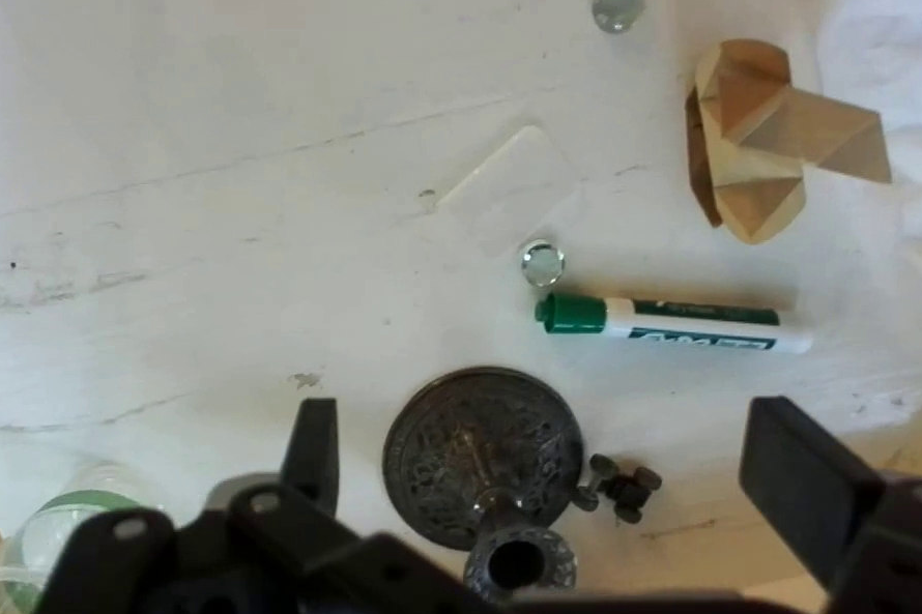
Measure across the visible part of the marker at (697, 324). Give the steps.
Real size: about 11.6 cm
Edges: (535, 311), (809, 333)
Size in the image = sqrt((809 - 535)^2 + (333 - 311)^2) = 275 px
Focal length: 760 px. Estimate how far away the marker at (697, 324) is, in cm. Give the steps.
Depth = focal length * real size / size in the image = 760 * 11.6 / 275 = 32.1 cm
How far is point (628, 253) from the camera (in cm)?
32.6
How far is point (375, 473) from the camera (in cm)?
35.6
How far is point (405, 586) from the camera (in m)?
0.089
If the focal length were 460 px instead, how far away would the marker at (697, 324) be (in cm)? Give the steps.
Depth = focal length * real size / size in the image = 460 * 11.6 / 275 = 19.4 cm
